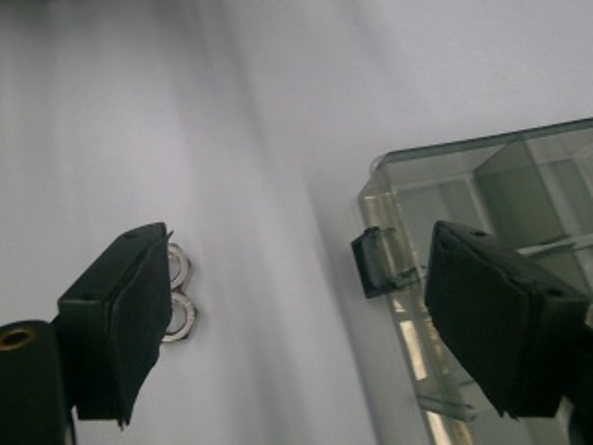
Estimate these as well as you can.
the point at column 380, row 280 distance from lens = 16.5 centimeters
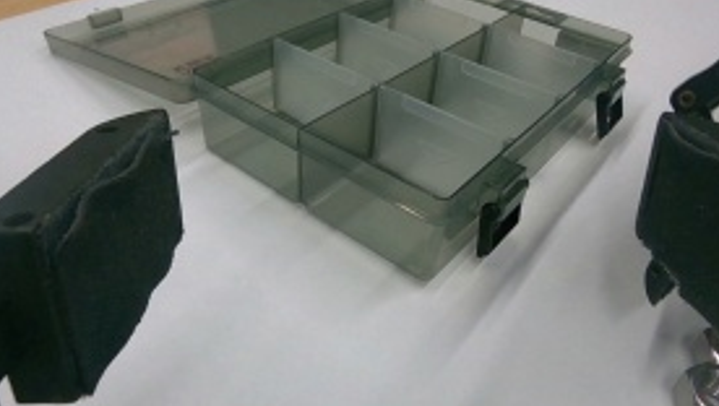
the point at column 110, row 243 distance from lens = 8.1 centimeters
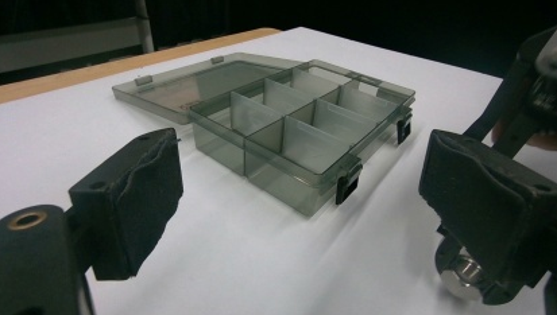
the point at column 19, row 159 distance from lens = 23.5 centimeters
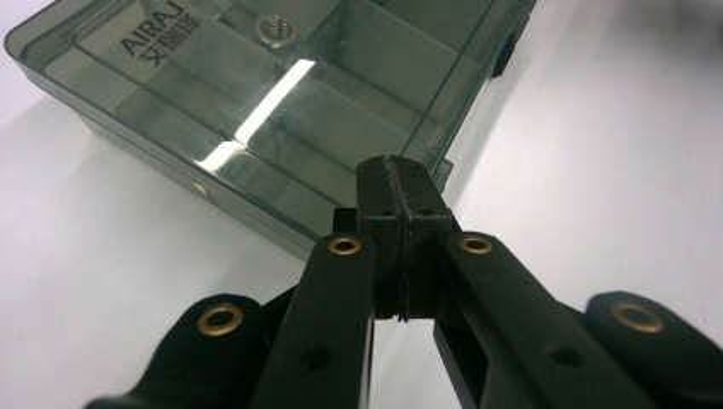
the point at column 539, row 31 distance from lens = 23.9 centimeters
